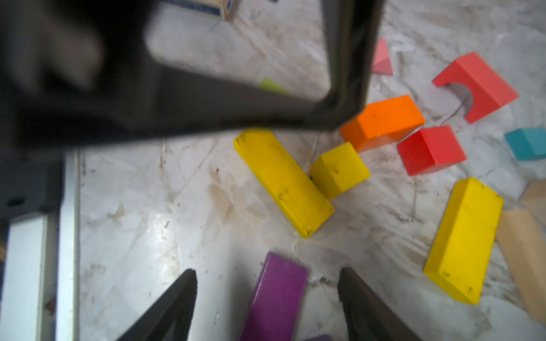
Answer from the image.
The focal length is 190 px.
[request] Please report the distance between the lens and the table at pixel 148,207. A rough figure will do.
[reply] 15 cm
[request] Please report the distance between the lens and the purple bar at pixel 274,297. A rough figure will do.
[reply] 12 cm
[request] Please report the distance between the lens and the spot at 362,236. A rough figure will do.
[reply] 15 cm
